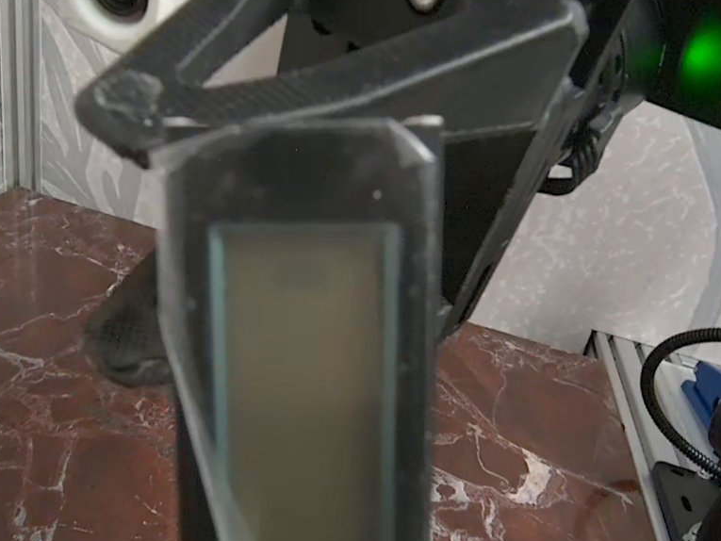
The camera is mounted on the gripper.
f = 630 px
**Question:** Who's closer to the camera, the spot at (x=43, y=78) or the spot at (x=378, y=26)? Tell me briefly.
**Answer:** Pretty sure it's the spot at (x=378, y=26).

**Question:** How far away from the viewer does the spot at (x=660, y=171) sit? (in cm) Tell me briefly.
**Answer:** Somewhere near 67.3 cm.

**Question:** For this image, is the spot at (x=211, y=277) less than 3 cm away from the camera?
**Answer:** no

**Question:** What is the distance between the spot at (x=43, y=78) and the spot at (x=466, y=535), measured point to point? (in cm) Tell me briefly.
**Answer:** About 67.6 cm apart.

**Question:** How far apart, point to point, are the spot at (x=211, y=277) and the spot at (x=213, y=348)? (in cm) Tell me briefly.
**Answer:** Close to 0.7 cm.

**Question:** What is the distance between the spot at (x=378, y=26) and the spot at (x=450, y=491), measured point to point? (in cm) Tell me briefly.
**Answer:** About 40.4 cm, straight-line.

